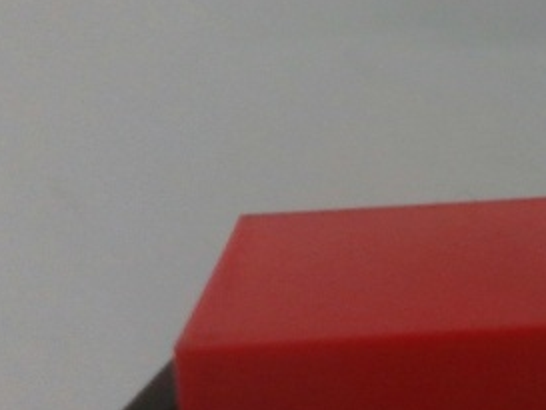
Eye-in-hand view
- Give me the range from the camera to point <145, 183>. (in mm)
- 215 millimetres.
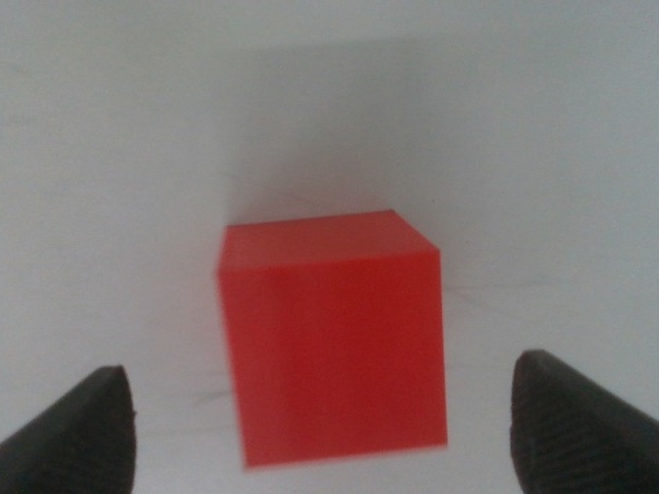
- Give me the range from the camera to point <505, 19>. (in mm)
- 172 millimetres.
